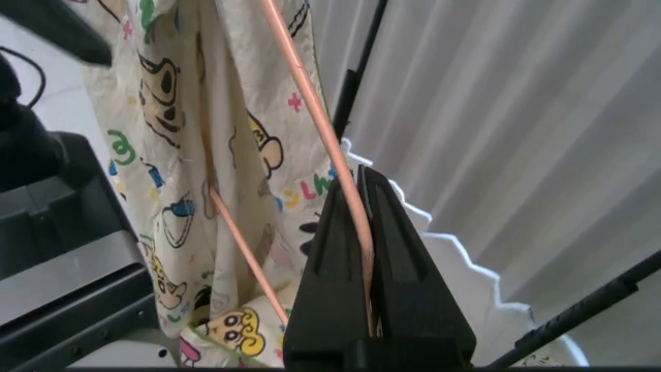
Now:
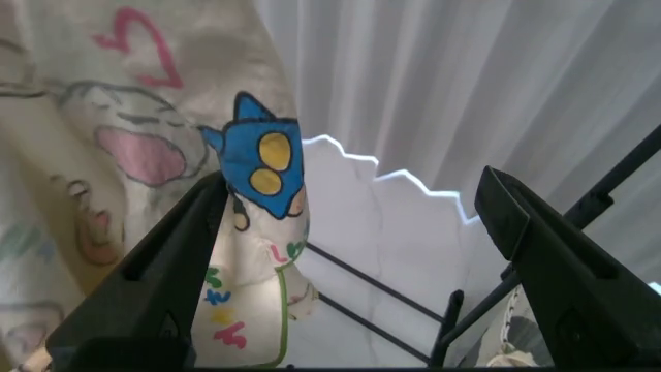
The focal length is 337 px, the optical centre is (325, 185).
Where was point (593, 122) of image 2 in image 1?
[657, 248]
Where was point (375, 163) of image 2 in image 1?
[428, 220]
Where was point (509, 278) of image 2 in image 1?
[523, 345]
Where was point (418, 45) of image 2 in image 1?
[504, 127]
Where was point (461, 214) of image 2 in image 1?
[496, 297]
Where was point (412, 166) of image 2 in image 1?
[462, 236]
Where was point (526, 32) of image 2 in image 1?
[607, 144]
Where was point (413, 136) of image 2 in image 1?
[473, 207]
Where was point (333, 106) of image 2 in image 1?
[408, 158]
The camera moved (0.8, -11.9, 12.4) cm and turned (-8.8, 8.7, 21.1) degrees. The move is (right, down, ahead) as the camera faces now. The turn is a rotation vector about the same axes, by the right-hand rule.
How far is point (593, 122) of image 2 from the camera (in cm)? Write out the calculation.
Match in image 1: (657, 248)
Lens distortion: too large to triangulate
Depth by eye ≈ 94.5 cm
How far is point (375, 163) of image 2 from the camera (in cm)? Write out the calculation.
Match in image 1: (428, 220)
Lens distortion: small
With the camera's turn undone = (428, 220) rotated by (8.8, -8.7, -21.1) degrees = (372, 140)
Disparity in y = 140 - 163 = -23 px
Pixels from centre = 140 - 185 = -45 px
Depth = (focal length × move down - pixels from centre × move ahead) / disparity = (337 × (-11.9) - (-45) × 12.4) / (-23) = (-4010.3 - (-558)) / (-23) = -3452.3 / (-23) = 150.1 cm
